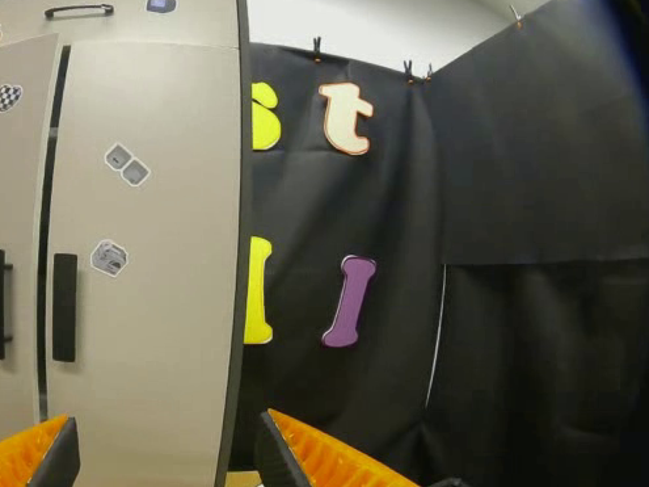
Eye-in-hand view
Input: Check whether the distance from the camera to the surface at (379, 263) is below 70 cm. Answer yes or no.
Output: No.
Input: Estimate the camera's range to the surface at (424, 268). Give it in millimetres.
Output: Approx. 1237 mm.
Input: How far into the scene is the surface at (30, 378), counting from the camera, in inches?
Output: Approx. 13.4 in.
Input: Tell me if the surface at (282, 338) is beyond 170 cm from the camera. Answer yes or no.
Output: No.
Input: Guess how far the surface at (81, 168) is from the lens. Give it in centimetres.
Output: Approx. 37.7 cm.
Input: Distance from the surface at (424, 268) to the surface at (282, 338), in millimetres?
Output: Approx. 520 mm.
